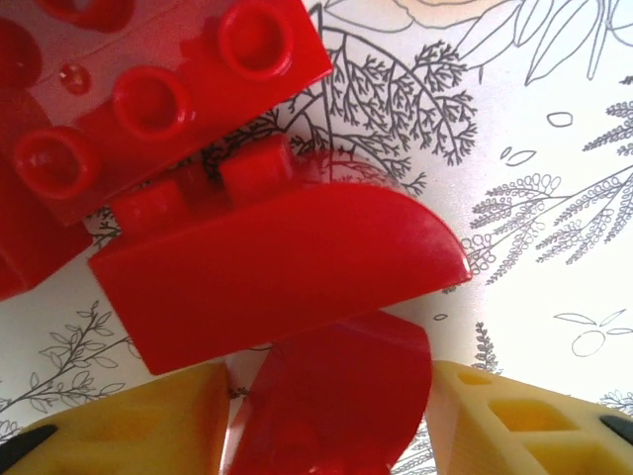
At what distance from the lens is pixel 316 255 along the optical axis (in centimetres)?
4.9

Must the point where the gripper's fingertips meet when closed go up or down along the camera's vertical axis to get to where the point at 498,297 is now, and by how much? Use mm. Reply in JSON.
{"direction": "up", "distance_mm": 20}

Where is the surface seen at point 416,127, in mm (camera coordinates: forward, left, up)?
(76, -19, 22)

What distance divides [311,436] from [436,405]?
0.03 metres

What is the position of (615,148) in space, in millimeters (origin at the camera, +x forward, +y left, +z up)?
(80, -62, 19)

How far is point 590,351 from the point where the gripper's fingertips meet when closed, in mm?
68

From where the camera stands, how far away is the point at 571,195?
0.271ft

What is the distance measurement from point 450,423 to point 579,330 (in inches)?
1.83

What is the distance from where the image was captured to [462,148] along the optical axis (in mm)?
78

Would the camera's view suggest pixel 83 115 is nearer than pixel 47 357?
Yes

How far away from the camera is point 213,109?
0.05 meters

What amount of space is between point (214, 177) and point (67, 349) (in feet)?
0.18

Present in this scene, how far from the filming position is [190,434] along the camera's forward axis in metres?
0.07

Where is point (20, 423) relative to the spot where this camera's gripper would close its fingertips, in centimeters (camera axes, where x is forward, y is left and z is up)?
(0.1, 7.6, -1.1)

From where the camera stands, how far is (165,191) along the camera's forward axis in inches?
2.05

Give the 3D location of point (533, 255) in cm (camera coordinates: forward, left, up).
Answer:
(8.7, -4.9, -0.4)

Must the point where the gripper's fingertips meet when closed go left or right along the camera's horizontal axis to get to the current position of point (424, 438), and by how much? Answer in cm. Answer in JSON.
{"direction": "right", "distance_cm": 2.7}

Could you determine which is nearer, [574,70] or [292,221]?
[292,221]

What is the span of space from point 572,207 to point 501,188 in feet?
0.06

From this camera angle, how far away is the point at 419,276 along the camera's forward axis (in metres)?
0.05

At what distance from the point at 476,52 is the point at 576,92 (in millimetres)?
22

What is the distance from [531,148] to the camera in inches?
3.09

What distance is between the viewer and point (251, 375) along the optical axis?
0.09 meters

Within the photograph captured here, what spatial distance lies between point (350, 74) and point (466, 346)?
6.9cm

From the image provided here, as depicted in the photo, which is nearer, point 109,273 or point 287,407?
point 109,273
